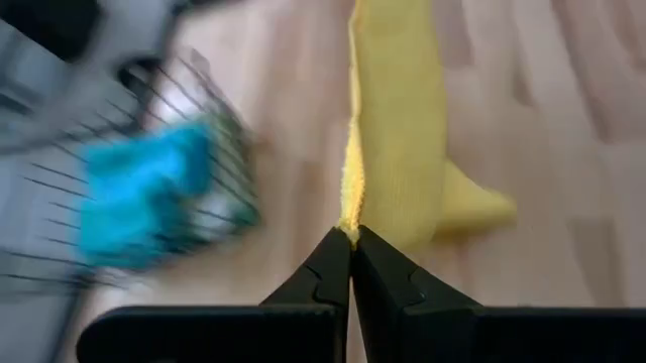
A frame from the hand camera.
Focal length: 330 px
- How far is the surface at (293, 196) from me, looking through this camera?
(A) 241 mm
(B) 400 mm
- (B) 400 mm
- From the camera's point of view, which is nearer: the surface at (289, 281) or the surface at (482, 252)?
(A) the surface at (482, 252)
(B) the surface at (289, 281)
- (B) the surface at (289, 281)
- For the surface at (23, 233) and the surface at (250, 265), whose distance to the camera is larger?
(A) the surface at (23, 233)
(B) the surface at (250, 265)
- (A) the surface at (23, 233)
